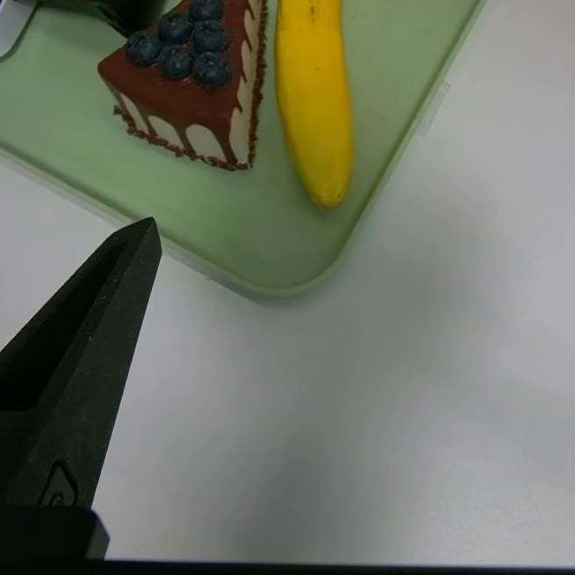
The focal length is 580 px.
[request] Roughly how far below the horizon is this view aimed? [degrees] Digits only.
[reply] 77
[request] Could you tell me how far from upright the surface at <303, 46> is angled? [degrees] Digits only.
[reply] 85
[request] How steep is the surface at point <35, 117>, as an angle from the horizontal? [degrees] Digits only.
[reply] 0
